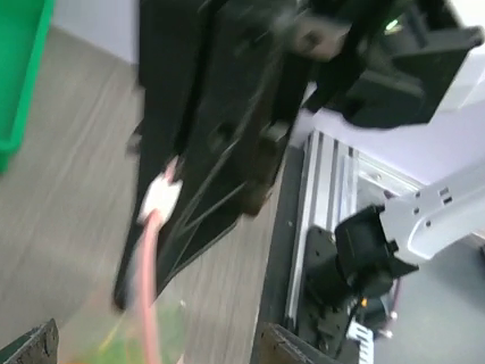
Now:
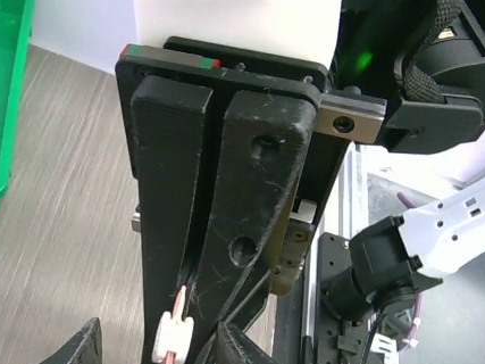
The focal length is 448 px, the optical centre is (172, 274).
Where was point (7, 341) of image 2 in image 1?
[6, 289]
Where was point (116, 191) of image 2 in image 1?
[119, 167]
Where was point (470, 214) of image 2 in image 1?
[443, 202]
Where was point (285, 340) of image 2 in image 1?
[269, 319]
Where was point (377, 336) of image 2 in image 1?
[355, 324]
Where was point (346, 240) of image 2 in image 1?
[333, 233]
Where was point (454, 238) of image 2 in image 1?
[428, 224]
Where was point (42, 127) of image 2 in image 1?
[56, 100]
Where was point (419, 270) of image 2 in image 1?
[396, 253]
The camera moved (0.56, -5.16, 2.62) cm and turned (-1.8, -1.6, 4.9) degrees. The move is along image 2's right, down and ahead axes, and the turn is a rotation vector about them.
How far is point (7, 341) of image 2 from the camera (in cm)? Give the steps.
Match in image 1: (6, 289)
Lens distortion: small
Corrected for the turn = (6, 289) rotated by (1.8, 1.6, -4.9) degrees = (21, 288)
Shift in y = 288 - 341 = -53 px
Pixels from centre = 288 - 274 = 14 px
Depth = (focal length * move down - pixels from centre * move ahead) / shift = (448 * (-5.16) - 14 * 2.62) / (-53) = (-2311.68 - 36.68) / (-53) = -2348.36 / (-53) = 44.3 cm
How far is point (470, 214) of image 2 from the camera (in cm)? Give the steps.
Match in image 1: (443, 202)
Lens distortion: small
Corrected for the turn = (443, 202) rotated by (1.8, 1.6, -4.9) degrees = (454, 162)
Shift in y = 162 - 214 = -52 px
Pixels from centre = 162 - 274 = -112 px
Depth = (focal length * move down - pixels from centre * move ahead) / shift = (448 * (-5.16) - (-112) * 2.62) / (-52) = (-2311.68 - (-293.44)) / (-52) = -2018.24 / (-52) = 38.8 cm
